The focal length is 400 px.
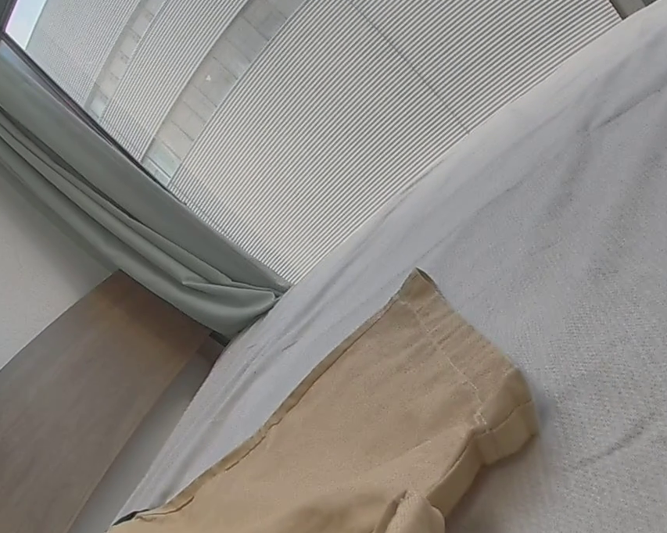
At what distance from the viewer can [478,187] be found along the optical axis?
0.45 meters

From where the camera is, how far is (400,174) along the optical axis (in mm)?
1185

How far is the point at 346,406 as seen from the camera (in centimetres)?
25.0

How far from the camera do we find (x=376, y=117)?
3.772ft

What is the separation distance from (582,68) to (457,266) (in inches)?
21.67

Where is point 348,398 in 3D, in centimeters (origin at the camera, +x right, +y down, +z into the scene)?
(0.8, 8.6, 25.9)

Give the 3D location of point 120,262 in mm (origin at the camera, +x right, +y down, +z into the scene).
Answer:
(-683, -35, 1287)

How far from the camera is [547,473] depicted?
3.93 inches

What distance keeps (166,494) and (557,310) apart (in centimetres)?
59.7

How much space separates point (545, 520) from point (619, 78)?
49.0 cm

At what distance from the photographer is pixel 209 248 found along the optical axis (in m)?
1.30

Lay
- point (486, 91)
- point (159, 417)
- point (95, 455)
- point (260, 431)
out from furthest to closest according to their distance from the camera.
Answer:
point (159, 417) → point (486, 91) → point (95, 455) → point (260, 431)

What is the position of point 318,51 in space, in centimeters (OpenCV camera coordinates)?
(-5.9, -60.0, 112.4)

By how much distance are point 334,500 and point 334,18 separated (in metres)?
1.23

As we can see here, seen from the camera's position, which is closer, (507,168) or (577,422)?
(577,422)

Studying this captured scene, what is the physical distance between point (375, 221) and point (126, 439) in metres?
0.87

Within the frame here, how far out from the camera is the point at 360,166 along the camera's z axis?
120.8 cm

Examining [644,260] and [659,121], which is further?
[659,121]

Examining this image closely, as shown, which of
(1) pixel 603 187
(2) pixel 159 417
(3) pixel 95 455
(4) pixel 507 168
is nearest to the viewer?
(1) pixel 603 187

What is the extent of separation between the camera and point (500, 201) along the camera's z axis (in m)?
0.35

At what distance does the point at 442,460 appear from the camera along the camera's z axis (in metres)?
0.11

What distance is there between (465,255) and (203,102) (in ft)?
3.88
